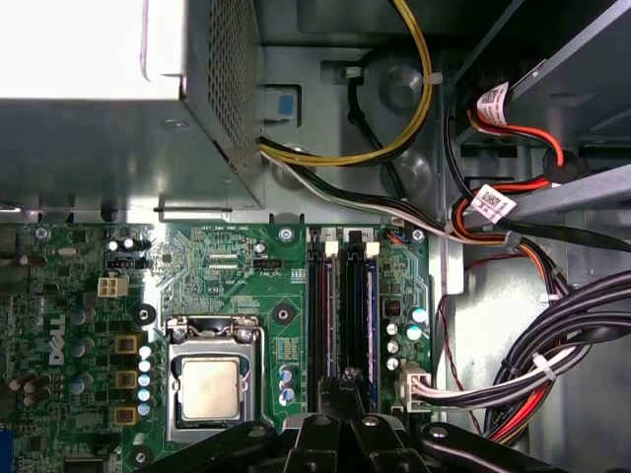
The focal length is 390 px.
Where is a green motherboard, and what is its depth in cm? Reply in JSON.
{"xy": [152, 337], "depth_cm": 20.9}
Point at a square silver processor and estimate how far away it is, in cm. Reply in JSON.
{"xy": [209, 379], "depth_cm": 20.4}
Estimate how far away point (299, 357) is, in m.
0.212
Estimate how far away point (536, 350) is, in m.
0.166
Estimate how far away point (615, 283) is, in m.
0.153
